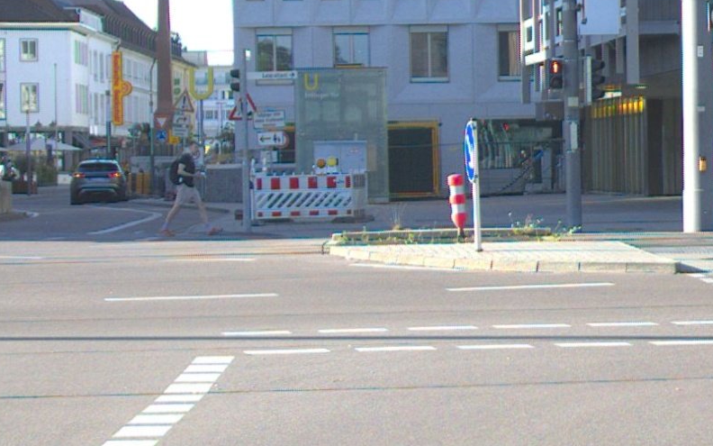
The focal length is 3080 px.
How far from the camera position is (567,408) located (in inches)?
645

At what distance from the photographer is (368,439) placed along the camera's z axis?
1490 centimetres

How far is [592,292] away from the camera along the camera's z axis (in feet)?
86.2

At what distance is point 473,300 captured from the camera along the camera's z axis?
2557 cm

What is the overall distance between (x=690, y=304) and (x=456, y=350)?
15.5ft

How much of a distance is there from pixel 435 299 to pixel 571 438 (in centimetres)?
1084

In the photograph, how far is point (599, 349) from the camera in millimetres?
20765

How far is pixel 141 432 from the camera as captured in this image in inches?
609

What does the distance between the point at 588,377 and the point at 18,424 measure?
410 cm

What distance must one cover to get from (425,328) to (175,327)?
6.20 feet

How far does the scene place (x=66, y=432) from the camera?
611 inches

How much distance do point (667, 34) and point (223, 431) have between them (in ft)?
171

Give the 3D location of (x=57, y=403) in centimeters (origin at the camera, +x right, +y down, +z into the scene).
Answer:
(-168, 100, 1745)

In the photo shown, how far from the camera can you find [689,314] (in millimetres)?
23778

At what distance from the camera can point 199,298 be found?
26210 mm

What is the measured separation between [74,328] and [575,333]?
3.85 metres

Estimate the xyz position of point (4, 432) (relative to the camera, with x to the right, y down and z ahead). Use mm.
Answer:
(-1752, 1034, 15566)

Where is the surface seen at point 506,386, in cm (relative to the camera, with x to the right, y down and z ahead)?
(88, 95, 1809)
